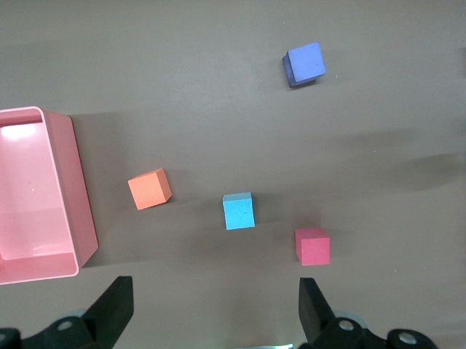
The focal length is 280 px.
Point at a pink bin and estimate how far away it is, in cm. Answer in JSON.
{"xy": [47, 232], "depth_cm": 62.7}
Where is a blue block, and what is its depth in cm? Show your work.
Pixel: (303, 62)
Endpoints: (285, 69), (322, 59)
Size in pixels = √((322 − 285)² + (69 − 59)²) = 38 px
Real size ≈ 7.3 cm
Depth = focal length × real size / size in pixels = 280 × 7.3 / 38 = 53.8 cm
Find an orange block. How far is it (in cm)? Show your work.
Pixel: (151, 190)
Endpoints: (132, 195), (168, 183)
Size in pixels = √((168 − 132)² + (195 − 183)²) = 38 px
Real size ≈ 7.4 cm
Depth = focal length × real size / size in pixels = 280 × 7.4 / 38 = 54.5 cm
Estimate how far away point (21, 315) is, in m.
0.67
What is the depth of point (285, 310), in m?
0.67
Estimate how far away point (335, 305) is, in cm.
66.9
